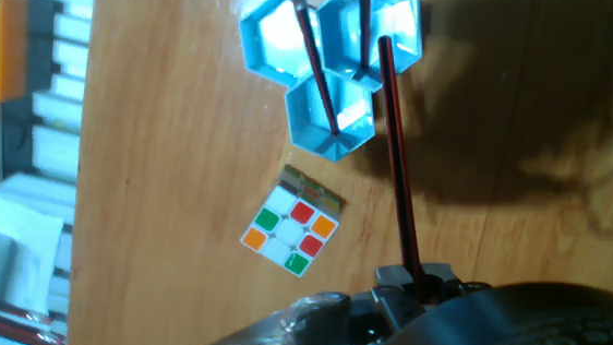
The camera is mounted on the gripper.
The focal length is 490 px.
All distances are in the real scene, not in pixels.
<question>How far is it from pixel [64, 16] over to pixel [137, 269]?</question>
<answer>22.0 centimetres</answer>
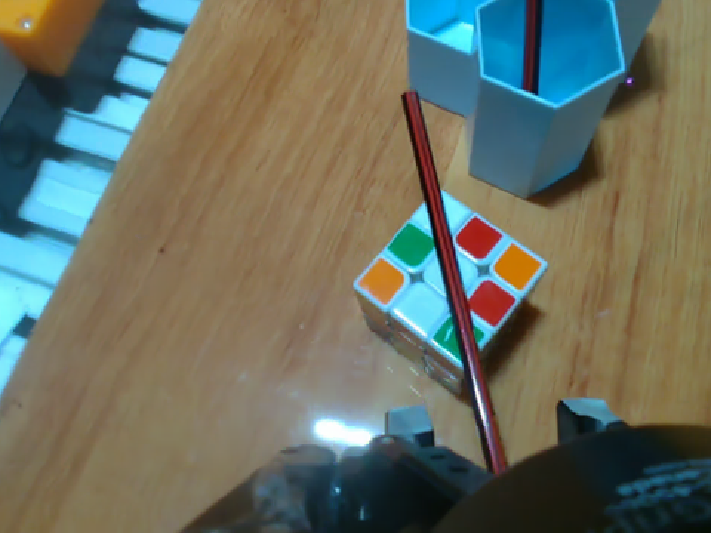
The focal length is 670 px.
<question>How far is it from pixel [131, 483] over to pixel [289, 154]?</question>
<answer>17.5 centimetres</answer>
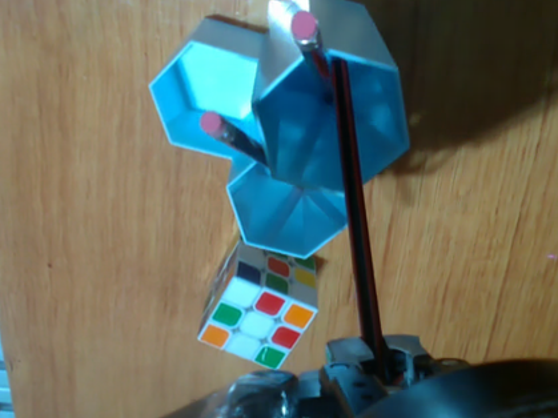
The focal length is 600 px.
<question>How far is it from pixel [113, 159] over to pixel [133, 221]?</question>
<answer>4.5 centimetres</answer>
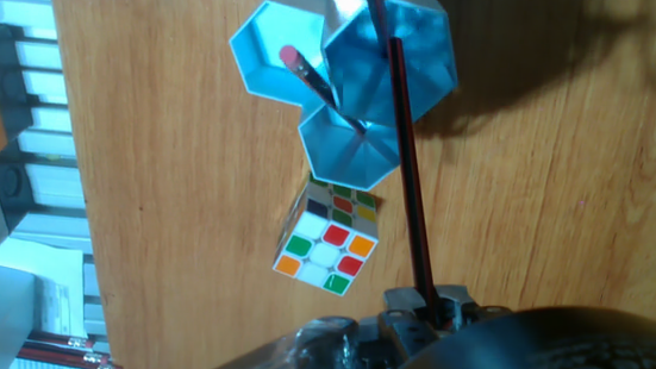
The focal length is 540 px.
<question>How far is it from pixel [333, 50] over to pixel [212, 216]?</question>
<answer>21.4 centimetres</answer>
